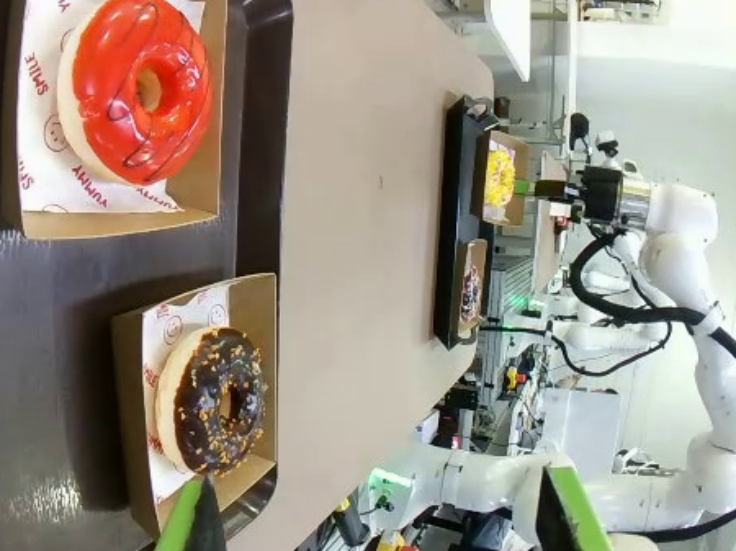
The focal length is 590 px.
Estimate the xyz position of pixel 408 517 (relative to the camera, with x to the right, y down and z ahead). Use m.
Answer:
(0.079, 0.486, 1.120)

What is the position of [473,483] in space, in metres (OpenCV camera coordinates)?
(0.199, 0.392, 1.060)

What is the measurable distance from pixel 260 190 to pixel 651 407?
4.319 meters

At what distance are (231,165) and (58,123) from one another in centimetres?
15.0

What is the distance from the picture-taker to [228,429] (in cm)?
34.8

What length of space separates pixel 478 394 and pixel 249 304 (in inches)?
96.79

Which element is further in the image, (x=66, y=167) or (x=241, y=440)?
(x=241, y=440)

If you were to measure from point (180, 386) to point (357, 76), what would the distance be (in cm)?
36.3

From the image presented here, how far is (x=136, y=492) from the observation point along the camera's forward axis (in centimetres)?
30.7

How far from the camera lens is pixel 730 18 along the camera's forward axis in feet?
11.929

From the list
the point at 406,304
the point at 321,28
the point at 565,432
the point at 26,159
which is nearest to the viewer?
the point at 26,159

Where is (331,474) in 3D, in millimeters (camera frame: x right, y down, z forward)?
(-39, 207, 590)

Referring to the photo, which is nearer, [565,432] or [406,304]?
[406,304]

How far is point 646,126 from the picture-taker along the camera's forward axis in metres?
4.247

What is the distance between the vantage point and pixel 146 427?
0.285 m

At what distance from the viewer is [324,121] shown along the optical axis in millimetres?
503

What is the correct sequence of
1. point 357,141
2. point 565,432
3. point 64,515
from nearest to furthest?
point 64,515, point 357,141, point 565,432

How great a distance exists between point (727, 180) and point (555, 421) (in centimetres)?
305.9

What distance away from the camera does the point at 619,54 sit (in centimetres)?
402.6

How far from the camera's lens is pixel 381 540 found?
3.815 ft

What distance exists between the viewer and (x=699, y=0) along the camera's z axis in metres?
3.756

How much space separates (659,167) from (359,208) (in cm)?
450.7

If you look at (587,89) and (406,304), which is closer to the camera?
(406,304)
